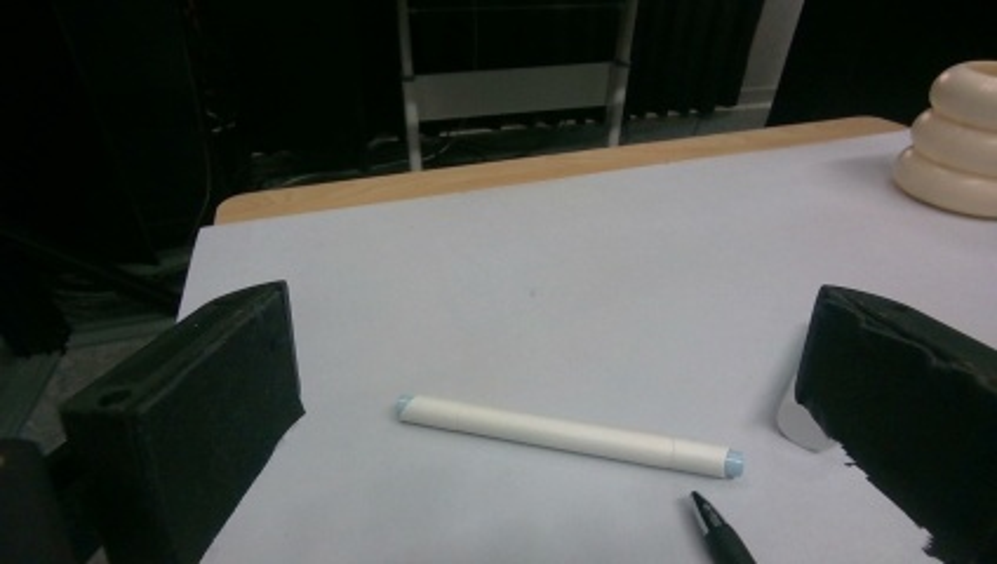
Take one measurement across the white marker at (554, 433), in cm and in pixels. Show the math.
Actual size ~ 14.6 cm
Opposite edges: (399, 408), (742, 465)
Size in pixels = sqrt((742 - 399)**2 + (465 - 408)**2) = 348 px
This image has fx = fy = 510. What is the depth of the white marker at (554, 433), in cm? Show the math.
Distance from the camera = focal length * actual size / size in pixels = 510 * 14.6 / 348 = 21.4 cm
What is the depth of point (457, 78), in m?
1.672
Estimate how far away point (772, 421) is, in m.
0.235
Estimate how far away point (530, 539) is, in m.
0.190
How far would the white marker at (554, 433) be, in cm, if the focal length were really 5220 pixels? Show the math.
Distance from the camera = focal length * actual size / size in pixels = 5220 * 14.6 / 348 = 219.0 cm
